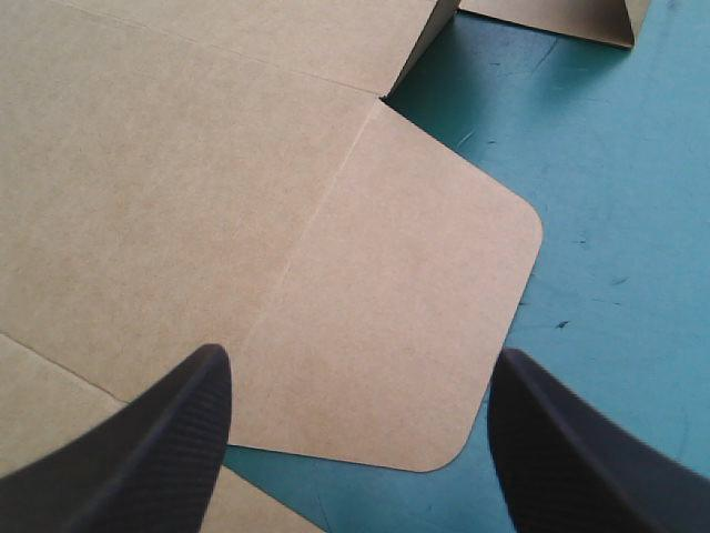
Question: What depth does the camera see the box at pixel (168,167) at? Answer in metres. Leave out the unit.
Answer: 0.292

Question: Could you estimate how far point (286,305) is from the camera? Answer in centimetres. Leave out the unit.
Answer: 24.8

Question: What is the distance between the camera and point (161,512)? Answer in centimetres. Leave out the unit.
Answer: 8.4

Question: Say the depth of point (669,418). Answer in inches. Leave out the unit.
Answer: 8.3

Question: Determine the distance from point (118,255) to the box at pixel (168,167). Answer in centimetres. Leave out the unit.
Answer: 5.5

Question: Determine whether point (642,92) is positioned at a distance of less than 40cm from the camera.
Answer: yes

